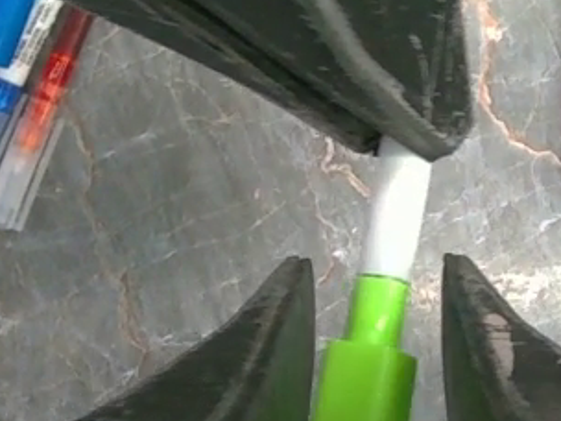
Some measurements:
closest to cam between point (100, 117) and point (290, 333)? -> Point (290, 333)
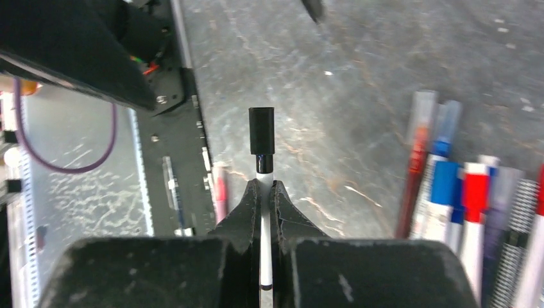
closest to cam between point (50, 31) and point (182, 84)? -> Point (50, 31)
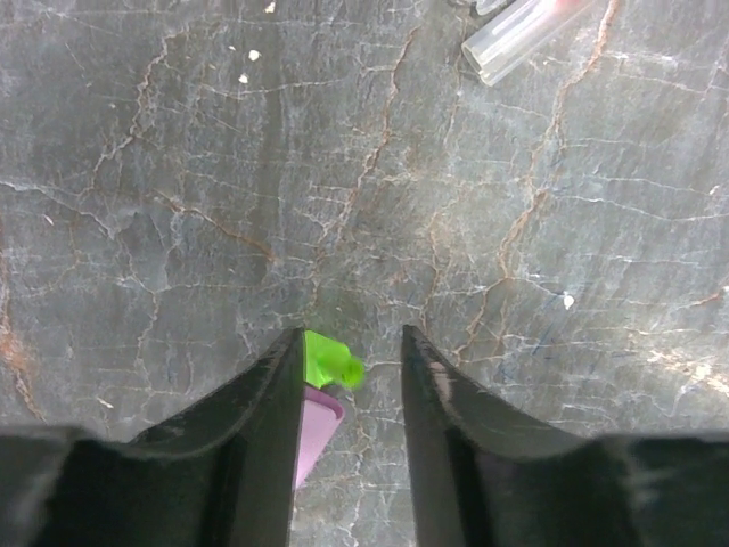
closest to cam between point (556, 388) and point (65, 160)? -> Point (65, 160)
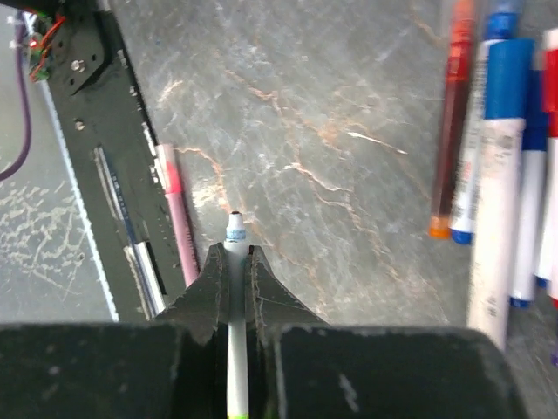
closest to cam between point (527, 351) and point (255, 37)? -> Point (527, 351)
